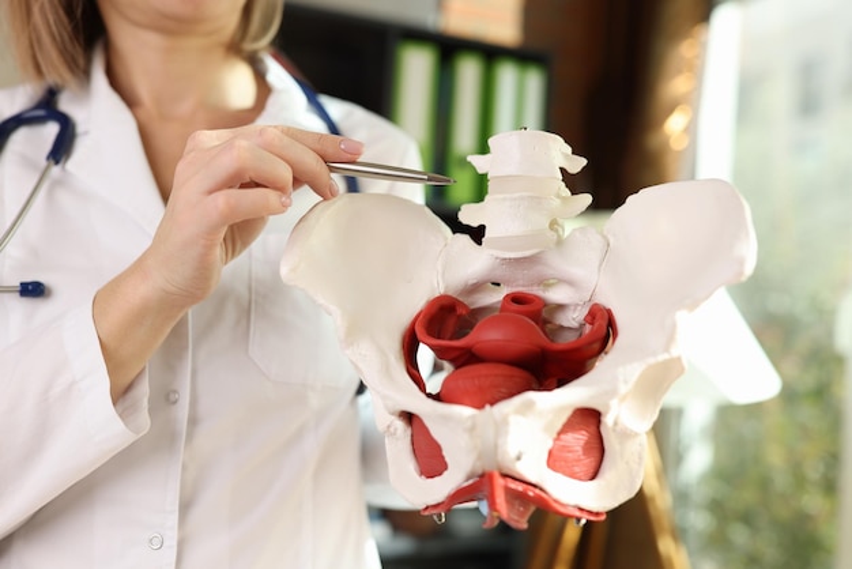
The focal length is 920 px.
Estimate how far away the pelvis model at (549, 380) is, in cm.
62.9
